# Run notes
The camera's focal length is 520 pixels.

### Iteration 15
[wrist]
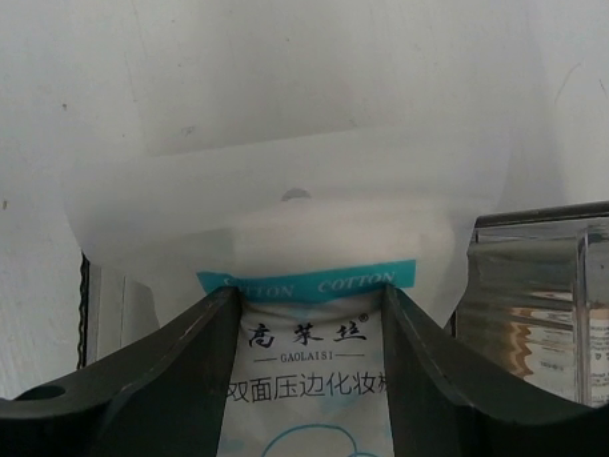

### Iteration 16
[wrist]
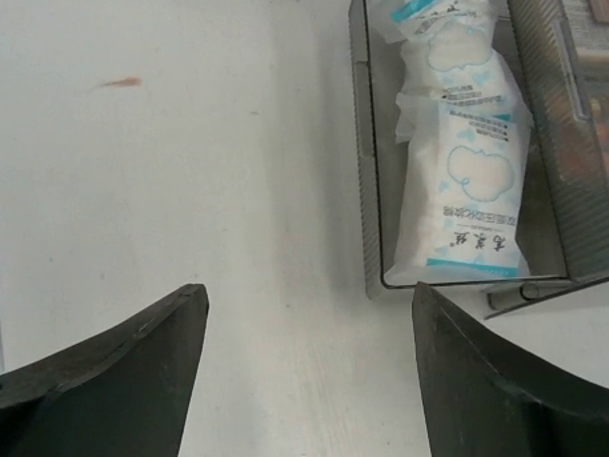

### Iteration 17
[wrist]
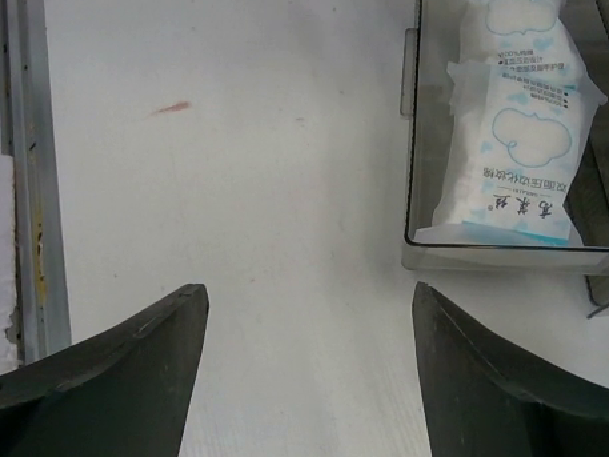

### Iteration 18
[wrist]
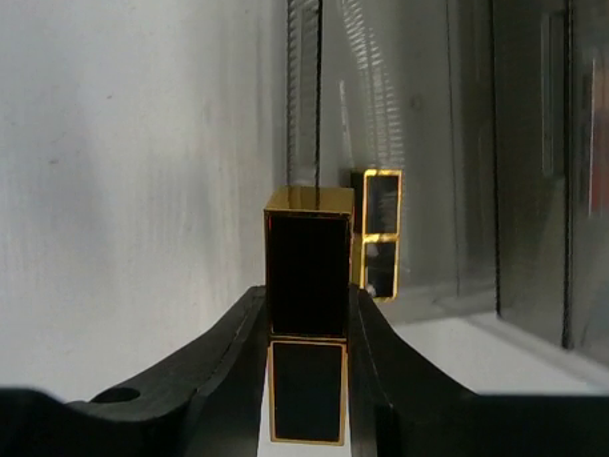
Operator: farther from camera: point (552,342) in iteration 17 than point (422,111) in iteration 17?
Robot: No.
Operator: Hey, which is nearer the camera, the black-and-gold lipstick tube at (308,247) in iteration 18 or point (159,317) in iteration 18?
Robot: It's the black-and-gold lipstick tube at (308,247) in iteration 18.
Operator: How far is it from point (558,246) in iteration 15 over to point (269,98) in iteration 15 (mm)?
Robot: Somewhere around 166 millimeters.
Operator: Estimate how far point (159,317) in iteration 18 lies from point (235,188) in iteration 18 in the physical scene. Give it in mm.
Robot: Roughly 80 millimeters.
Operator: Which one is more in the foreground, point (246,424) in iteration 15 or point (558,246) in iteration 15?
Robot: Point (558,246) in iteration 15 is in front.
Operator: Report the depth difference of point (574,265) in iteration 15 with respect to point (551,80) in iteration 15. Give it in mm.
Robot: Just about -193 millimeters.
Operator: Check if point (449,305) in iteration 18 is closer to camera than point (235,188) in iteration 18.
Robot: No.
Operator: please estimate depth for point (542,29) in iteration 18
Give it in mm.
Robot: Depth: 223 millimeters.
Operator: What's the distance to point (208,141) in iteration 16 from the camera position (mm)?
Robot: It's about 427 millimeters away.
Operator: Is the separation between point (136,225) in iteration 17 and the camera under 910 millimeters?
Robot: Yes.
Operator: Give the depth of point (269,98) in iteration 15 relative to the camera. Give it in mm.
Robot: 256 millimeters from the camera.
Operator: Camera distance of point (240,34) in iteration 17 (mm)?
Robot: The depth is 483 millimeters.
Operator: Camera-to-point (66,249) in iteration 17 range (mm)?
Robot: It's about 406 millimeters away.
